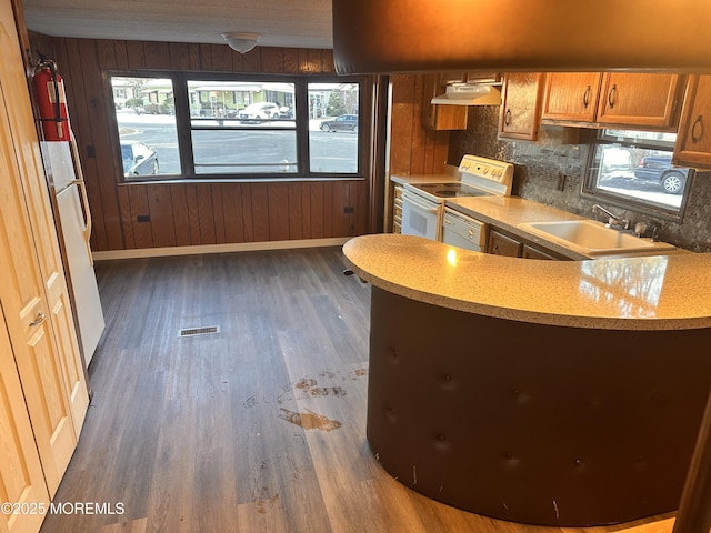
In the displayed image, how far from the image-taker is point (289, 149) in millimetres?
5672

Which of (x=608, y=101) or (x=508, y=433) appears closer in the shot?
(x=508, y=433)

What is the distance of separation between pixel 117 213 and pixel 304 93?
2.45m

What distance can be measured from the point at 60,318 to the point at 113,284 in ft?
7.99

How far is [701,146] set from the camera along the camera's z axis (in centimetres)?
213

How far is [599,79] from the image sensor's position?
2.79m

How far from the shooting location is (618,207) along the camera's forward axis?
313 cm

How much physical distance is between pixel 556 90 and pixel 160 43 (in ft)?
12.6

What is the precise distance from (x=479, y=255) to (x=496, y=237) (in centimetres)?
143

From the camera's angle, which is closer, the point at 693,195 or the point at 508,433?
the point at 508,433

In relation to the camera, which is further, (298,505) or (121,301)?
(121,301)

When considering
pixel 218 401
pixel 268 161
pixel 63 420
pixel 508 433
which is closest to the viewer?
pixel 508 433

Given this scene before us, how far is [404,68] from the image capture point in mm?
392

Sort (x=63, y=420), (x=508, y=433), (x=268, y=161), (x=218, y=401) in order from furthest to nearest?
(x=268, y=161), (x=218, y=401), (x=63, y=420), (x=508, y=433)

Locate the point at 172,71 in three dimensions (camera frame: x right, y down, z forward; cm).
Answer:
(-191, -203, 507)

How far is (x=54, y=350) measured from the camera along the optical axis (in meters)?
2.25

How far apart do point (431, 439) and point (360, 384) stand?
1043 millimetres

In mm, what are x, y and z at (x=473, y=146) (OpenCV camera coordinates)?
(1173, -1195, 4820)

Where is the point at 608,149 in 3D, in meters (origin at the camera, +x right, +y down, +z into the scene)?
(1.68, -0.78, 3.22)

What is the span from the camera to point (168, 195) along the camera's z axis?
5.36m

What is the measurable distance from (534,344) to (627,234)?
1597 millimetres

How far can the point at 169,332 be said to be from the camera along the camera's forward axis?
3746 millimetres

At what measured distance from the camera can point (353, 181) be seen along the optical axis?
5.83 m
